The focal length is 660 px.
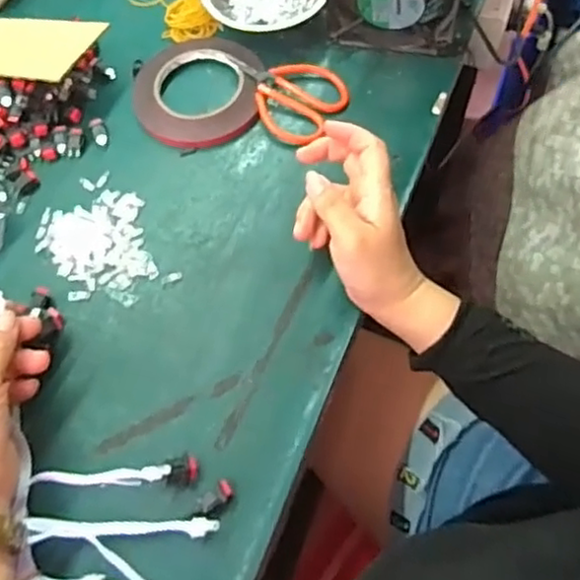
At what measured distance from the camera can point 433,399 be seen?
1.994 ft

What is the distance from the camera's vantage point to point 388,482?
23.80 inches

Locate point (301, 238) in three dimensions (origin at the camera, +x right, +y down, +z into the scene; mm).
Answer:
(9, -43, 498)

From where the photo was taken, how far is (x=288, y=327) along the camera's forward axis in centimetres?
50.9

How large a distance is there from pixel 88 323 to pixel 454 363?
269 mm

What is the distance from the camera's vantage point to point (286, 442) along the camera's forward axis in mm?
469

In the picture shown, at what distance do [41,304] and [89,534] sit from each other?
0.526 feet

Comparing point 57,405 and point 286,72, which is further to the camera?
point 286,72

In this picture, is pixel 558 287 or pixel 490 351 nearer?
pixel 490 351

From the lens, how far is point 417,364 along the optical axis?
0.486 meters

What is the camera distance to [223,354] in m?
0.499

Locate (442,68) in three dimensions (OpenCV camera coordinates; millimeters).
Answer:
(149, -214, 603)

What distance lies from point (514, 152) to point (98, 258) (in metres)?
0.486

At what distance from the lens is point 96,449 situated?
48.1cm

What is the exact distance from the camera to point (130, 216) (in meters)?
0.550

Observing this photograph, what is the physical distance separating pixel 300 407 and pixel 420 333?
9.5cm

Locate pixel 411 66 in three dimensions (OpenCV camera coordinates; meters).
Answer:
(0.120, -0.218, 0.608)

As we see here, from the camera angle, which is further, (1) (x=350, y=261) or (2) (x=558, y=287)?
(2) (x=558, y=287)

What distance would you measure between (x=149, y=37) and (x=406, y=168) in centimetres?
29.9

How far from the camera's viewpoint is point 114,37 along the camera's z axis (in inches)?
25.10

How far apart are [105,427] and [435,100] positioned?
38.5 centimetres
